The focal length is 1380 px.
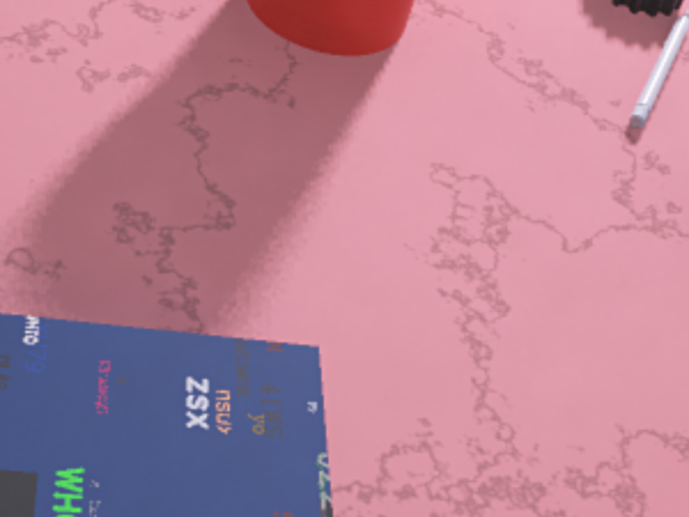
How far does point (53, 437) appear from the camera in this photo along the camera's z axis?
44.3 cm

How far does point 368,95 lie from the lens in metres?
0.660

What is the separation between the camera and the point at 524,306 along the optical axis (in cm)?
58.4

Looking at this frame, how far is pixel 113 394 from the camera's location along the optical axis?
461 mm

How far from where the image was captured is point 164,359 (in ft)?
1.563

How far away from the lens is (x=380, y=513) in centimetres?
49.1

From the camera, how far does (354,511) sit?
0.489 meters

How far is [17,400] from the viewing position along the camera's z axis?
1.474 feet

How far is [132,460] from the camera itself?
44.4 centimetres
